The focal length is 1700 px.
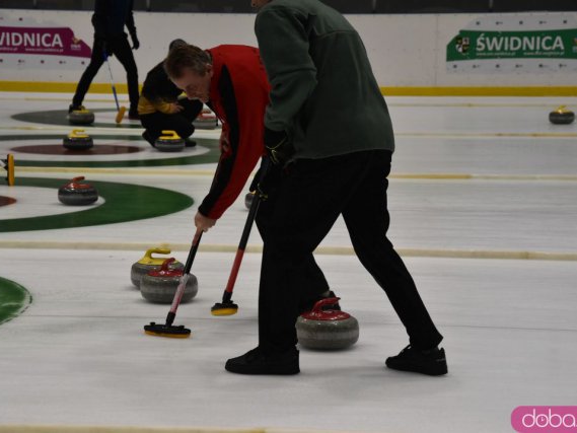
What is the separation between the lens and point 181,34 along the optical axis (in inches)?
1068

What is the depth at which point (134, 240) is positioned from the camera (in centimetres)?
891

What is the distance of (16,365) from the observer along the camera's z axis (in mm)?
5488

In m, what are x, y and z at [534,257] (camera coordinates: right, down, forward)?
(1.22, 0.20, 8.42)

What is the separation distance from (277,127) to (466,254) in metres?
3.69

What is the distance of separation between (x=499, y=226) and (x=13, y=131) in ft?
31.1

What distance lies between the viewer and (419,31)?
26771mm

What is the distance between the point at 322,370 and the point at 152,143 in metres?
10.4

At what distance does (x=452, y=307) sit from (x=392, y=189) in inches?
220

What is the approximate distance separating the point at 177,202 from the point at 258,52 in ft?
17.8

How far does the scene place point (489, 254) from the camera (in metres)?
8.50

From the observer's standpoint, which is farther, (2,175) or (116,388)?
(2,175)

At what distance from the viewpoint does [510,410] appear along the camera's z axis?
4.88 m

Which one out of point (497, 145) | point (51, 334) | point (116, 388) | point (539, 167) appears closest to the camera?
point (116, 388)

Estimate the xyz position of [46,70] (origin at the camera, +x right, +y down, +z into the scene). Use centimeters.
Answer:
(-387, -233, 2710)

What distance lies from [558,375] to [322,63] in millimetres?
1266

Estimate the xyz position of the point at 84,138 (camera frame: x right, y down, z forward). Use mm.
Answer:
(-1825, -699, 15186)

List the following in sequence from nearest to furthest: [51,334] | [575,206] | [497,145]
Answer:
[51,334]
[575,206]
[497,145]

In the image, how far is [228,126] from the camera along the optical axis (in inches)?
218

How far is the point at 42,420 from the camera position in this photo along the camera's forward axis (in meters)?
4.65

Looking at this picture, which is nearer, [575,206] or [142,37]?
[575,206]

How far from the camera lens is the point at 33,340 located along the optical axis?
597 cm

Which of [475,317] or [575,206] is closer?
[475,317]
